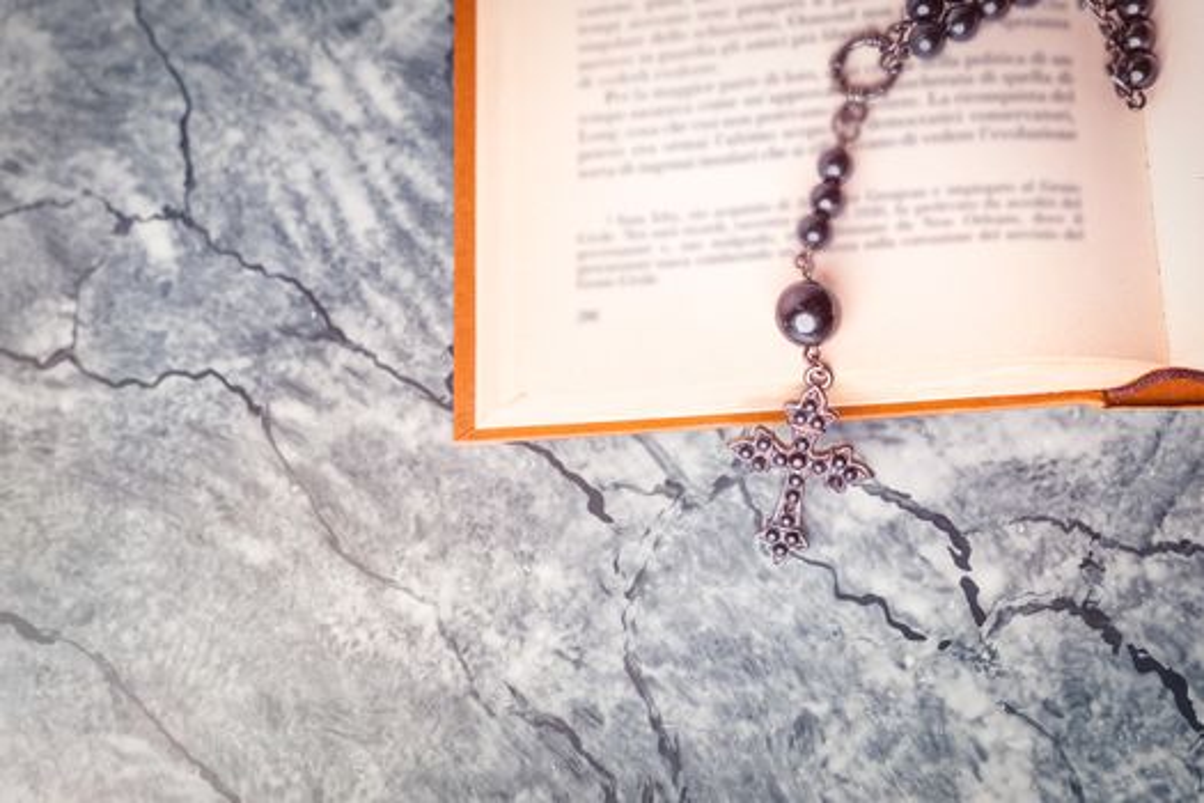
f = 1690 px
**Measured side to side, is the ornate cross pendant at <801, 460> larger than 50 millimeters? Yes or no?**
No.

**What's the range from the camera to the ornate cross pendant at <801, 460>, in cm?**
Roughly 33.8 centimeters.

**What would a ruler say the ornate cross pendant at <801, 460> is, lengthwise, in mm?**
Roughly 43 millimeters.

